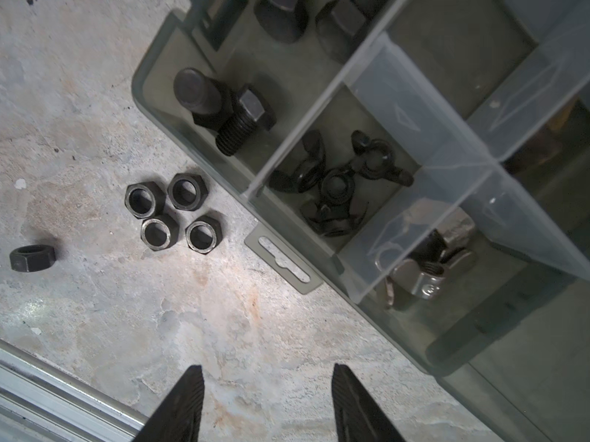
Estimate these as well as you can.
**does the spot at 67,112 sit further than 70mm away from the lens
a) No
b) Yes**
b

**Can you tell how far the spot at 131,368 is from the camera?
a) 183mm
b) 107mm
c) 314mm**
a

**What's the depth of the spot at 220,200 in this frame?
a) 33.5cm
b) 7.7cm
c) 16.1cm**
c

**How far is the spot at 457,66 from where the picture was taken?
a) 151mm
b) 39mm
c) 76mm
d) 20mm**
a

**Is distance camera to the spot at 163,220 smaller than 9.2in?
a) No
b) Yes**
b

